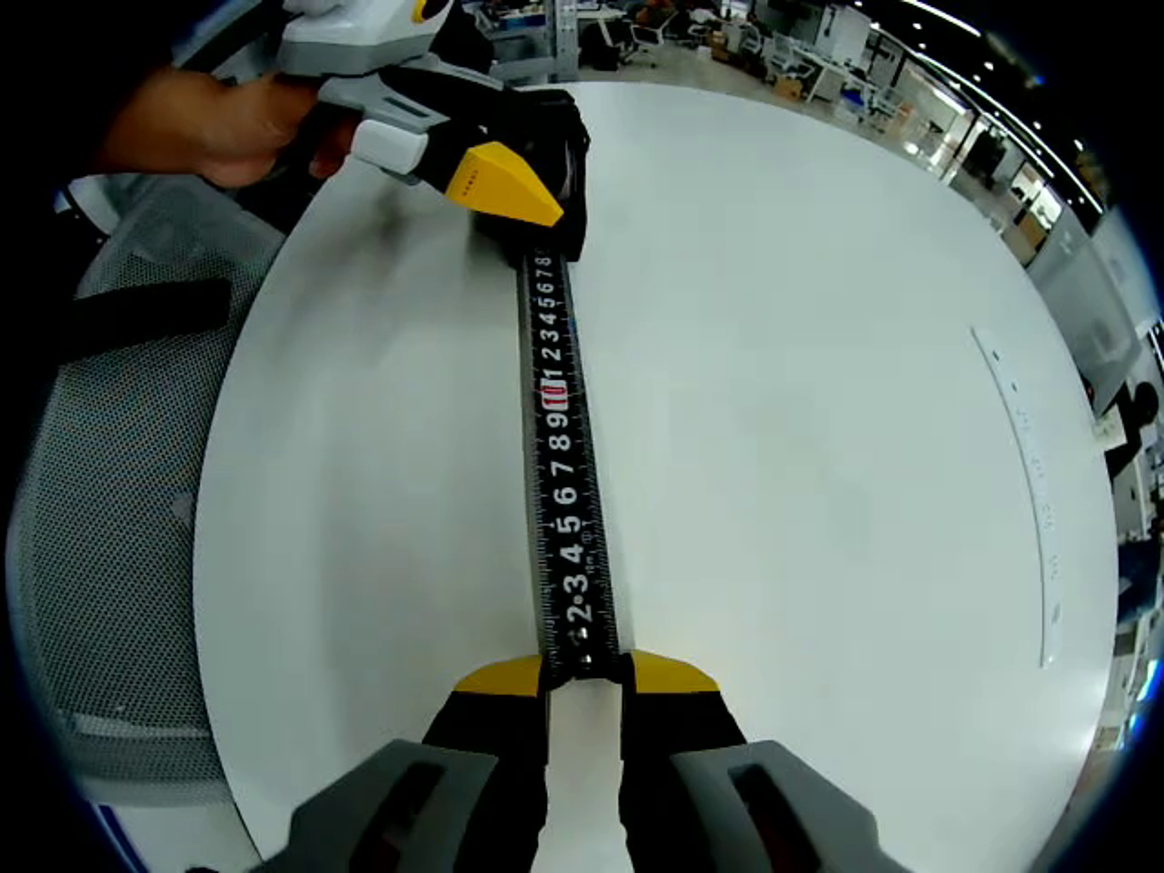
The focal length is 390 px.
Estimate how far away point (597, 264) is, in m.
0.182
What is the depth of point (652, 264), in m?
0.182
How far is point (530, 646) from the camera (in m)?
0.128
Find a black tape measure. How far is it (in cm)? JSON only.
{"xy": [568, 535], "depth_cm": 12.0}
